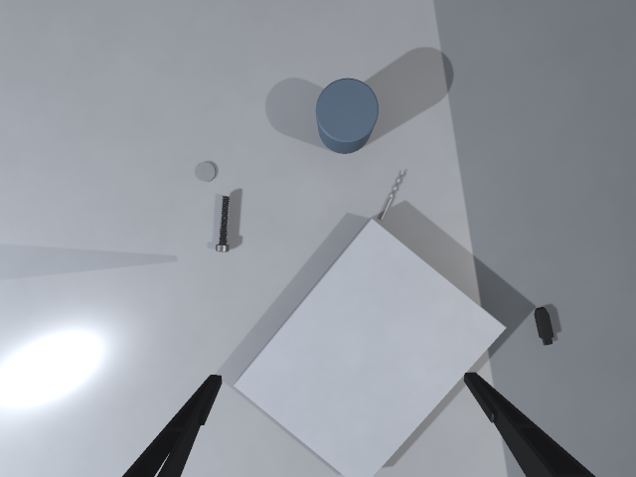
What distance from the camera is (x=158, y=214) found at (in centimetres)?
31.2

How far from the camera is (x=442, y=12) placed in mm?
290

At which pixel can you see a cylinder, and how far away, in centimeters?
(346, 115), 25.3 centimeters

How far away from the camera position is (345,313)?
0.939 ft

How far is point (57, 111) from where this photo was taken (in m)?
0.311

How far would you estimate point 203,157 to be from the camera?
30.7 cm

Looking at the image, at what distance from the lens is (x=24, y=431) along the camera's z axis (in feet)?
1.089

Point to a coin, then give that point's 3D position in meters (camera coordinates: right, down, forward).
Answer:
(206, 172), at (-0.108, -0.064, 0.306)

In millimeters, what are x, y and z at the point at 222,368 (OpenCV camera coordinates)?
(-96, 130, 318)

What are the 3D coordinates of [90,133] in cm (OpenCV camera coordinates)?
(-22.3, -10.3, 31.1)

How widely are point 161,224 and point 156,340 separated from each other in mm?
118

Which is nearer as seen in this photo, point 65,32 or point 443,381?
point 443,381

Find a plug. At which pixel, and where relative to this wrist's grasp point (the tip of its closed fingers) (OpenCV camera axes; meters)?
(544,325), offset (0.200, 0.021, 0.159)

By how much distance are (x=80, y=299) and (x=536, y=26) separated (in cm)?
50.7

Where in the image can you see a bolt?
(224, 226)

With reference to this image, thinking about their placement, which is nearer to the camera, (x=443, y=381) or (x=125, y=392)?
(x=443, y=381)

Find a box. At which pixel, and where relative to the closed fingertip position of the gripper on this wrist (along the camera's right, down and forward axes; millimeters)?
[368, 353], offset (35, 45, 152)

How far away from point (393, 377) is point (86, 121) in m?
0.381

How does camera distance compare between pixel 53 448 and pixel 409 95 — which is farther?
pixel 53 448

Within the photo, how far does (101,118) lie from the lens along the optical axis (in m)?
0.310

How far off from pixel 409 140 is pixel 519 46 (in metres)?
0.128

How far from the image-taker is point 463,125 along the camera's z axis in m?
0.294
